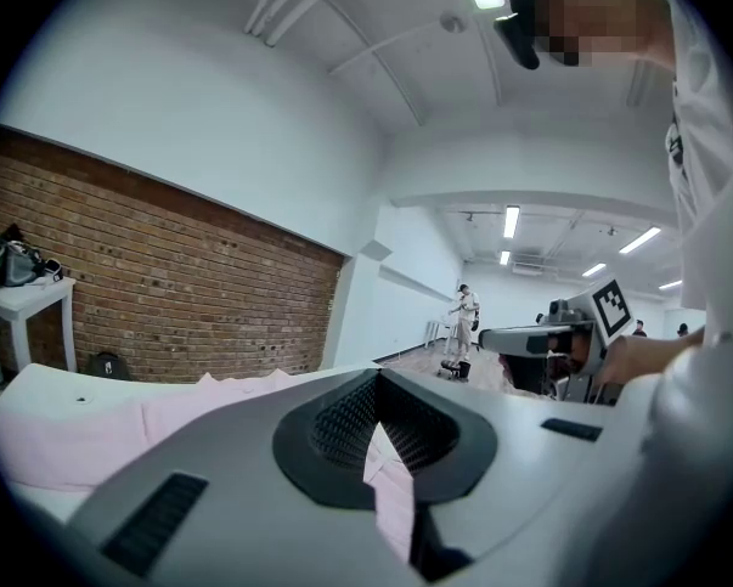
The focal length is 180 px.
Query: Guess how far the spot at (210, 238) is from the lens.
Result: Around 99 cm
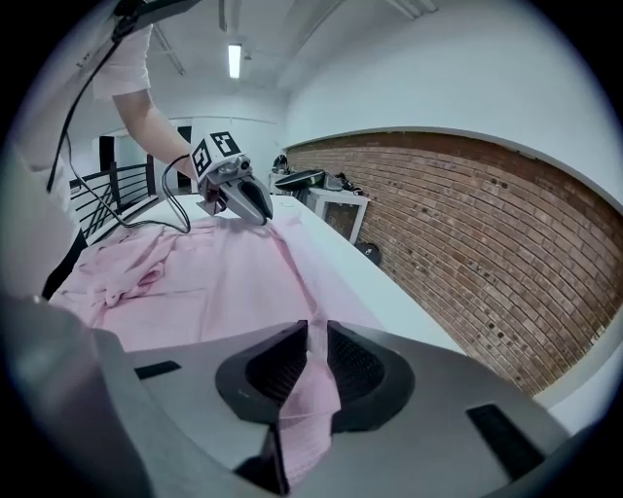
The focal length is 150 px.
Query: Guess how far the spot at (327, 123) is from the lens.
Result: Around 165 cm
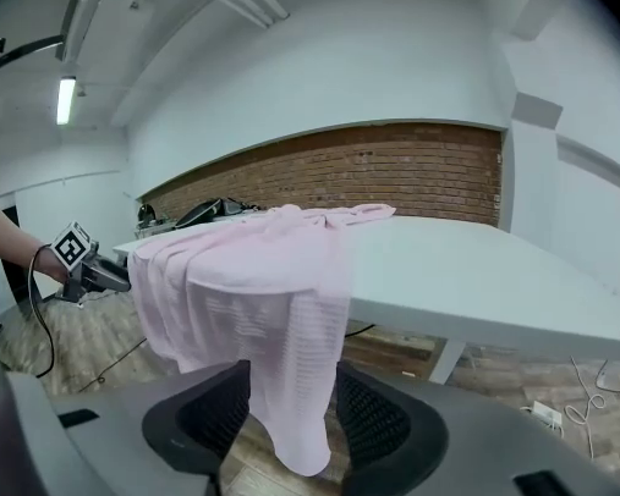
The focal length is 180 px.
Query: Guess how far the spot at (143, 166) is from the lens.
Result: Around 261 cm
